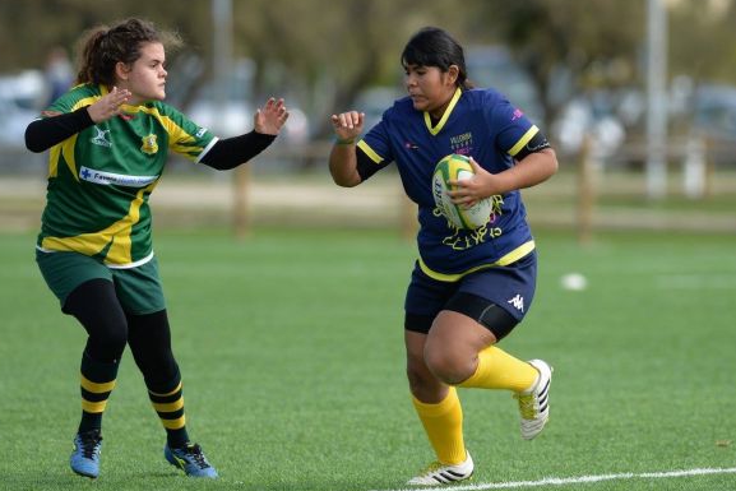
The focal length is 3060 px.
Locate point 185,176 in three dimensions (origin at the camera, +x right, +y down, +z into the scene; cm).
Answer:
(-414, -156, 6937)

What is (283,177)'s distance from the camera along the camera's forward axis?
2362 inches

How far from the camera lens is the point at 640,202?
168 feet

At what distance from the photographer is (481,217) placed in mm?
12017

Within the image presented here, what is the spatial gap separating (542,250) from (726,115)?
132ft

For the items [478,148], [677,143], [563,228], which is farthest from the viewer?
[677,143]

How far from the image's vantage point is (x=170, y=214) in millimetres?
47651

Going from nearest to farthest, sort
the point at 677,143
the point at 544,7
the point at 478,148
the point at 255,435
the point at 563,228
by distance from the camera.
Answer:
1. the point at 478,148
2. the point at 255,435
3. the point at 563,228
4. the point at 677,143
5. the point at 544,7

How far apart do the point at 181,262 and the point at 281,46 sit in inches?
1754

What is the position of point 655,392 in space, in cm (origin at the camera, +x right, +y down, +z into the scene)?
(167, 85, 1780)

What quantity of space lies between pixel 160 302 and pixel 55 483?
2.98 ft

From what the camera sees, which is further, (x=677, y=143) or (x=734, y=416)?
(x=677, y=143)

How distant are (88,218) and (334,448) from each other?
93.4 inches

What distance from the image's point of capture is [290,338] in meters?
22.6

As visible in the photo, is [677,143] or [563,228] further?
[677,143]

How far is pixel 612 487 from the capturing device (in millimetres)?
12299

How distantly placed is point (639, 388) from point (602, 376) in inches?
36.8

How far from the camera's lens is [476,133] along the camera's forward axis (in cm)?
1226

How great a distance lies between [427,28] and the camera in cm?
1228

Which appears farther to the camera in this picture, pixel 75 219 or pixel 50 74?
pixel 50 74

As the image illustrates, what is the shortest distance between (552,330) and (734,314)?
8.59ft

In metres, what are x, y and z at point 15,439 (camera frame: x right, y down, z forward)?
(-1.69, 0.93, 14.66)

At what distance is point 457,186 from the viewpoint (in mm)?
11594
